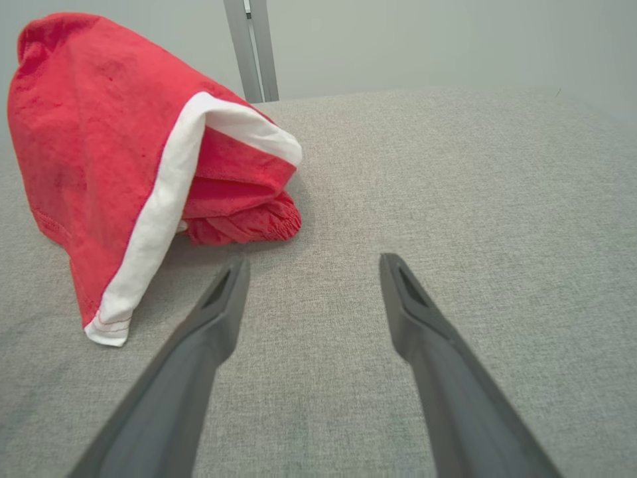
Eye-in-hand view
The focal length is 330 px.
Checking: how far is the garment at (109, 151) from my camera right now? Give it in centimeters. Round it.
18
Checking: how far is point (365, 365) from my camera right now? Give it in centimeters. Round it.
18
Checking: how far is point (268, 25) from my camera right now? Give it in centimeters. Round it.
63
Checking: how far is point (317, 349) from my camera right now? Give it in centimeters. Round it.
18
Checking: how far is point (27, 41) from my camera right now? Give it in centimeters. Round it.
20
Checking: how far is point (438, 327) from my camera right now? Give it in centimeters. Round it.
8
